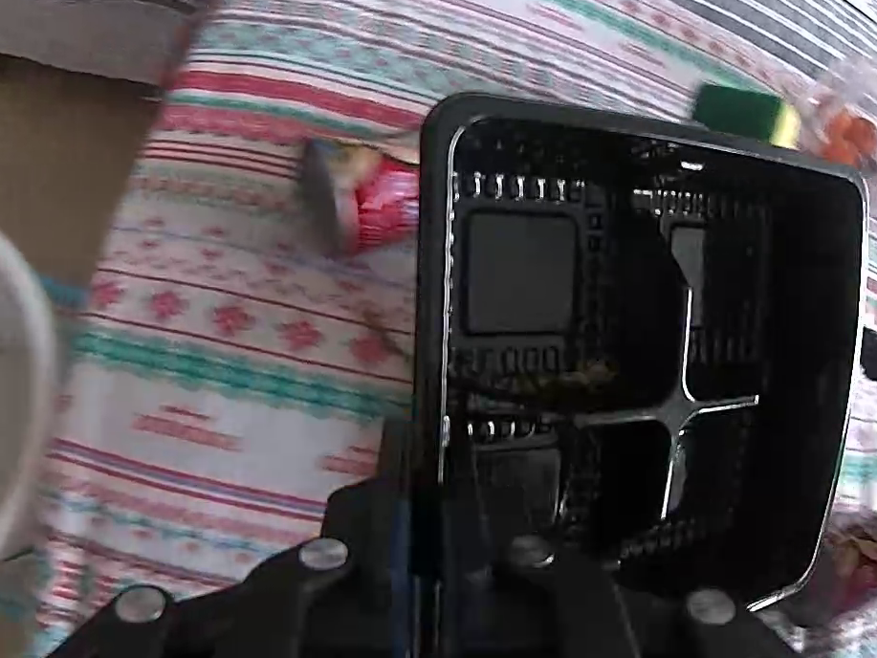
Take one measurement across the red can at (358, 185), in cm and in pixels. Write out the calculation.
Real span ~ 3.9 cm
Edges: (357, 143), (361, 250)
Apparent span = sqrt((361 - 357)**2 + (250 - 143)**2) = 107 px
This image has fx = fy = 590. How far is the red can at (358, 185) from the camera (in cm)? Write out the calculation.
Distance from the camera = focal length * real span / apparent span = 590 * 3.9 / 107 = 21.5 cm
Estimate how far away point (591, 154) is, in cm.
11.0
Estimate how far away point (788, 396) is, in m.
0.13
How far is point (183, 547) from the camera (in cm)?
17.9
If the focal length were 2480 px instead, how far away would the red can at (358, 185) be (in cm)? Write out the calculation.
Distance from the camera = focal length * real span / apparent span = 2480 * 3.9 / 107 = 90.4 cm
